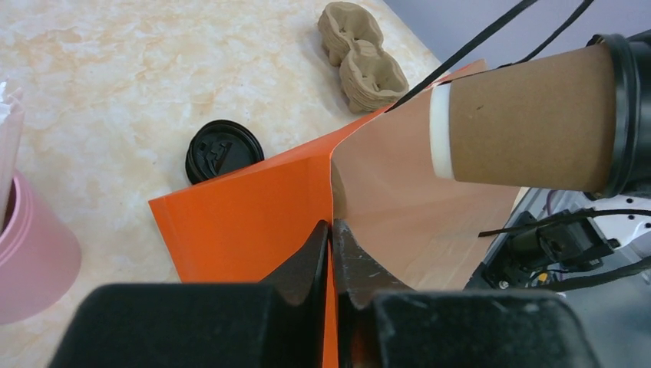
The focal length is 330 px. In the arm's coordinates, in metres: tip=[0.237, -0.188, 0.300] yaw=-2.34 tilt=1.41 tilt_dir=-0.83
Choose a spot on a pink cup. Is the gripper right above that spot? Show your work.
Pink cup: pixel (39, 245)
Where the gripper would land: (244, 318)
Error right in the picture ≈ -0.174 m
Error up in the picture ≈ 0.027 m
Picture right, in the arm's axes = (cos(yaw), sin(yaw)) = (cos(-2.34), sin(-2.34)) = (-0.696, -0.718)
Picture up, in the arm's axes = (-sin(yaw), cos(yaw)) = (0.718, -0.696)
Move = error right × picture right + error up × picture up = -0.174 × (-0.696, -0.718) + 0.027 × (0.718, -0.696) = (0.140, 0.106) m
New position = tip + move = (0.237, -0.188) + (0.140, 0.106) = (0.377, -0.082) m
Length of the move = √(0.140² + 0.106²) = 0.176 m
Lined up (within 0.02 m)? 0.176 ≥ 0.02, so no
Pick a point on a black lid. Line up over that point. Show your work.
Black lid: pixel (224, 149)
Where the gripper would land: (244, 318)
Error right in the picture ≈ -0.056 m
Error up in the picture ≈ 0.189 m
Picture right, in the arm's axes = (cos(yaw), sin(yaw)) = (cos(-2.34), sin(-2.34)) = (-0.696, -0.718)
Picture up, in the arm's axes = (-sin(yaw), cos(yaw)) = (0.718, -0.696)
Move = error right × picture right + error up × picture up = -0.056 × (-0.696, -0.718) + 0.189 × (0.718, -0.696) = (0.175, -0.091) m
New position = tip + move = (0.237, -0.188) + (0.175, -0.091) = (0.412, -0.279) m
Length of the move = √(0.175² + (-0.091)²) = 0.197 m
Lined up already (within 0.02 m)? 0.197 ≥ 0.02, so no
